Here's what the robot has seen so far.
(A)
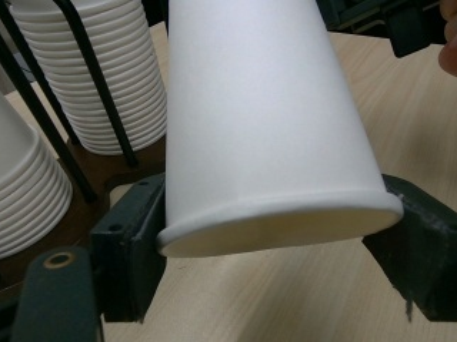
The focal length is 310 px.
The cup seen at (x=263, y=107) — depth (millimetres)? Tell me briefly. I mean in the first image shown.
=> About 62mm from the camera.
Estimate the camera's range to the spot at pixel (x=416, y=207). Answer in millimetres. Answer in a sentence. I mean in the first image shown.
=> It's roughly 69mm from the lens.
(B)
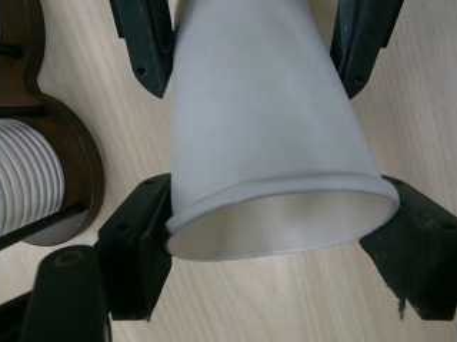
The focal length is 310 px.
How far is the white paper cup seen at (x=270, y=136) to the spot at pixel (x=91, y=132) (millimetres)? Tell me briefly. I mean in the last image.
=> Just about 171mm.
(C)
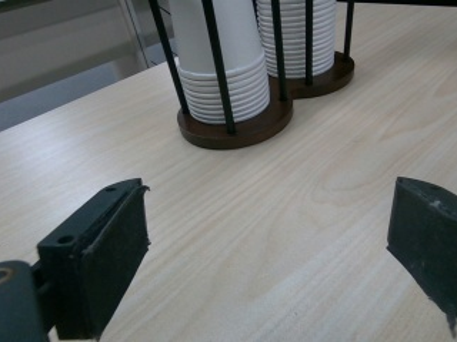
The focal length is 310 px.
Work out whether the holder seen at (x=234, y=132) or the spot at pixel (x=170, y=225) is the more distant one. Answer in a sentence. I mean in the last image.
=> The holder seen at (x=234, y=132) is farther.
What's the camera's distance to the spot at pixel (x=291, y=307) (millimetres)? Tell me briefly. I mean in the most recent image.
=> Approximately 142mm.
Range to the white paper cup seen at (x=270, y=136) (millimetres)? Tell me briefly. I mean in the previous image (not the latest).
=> About 60mm.
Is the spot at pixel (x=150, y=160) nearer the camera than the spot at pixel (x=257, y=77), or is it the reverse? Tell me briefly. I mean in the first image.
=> Going with the spot at pixel (x=257, y=77).
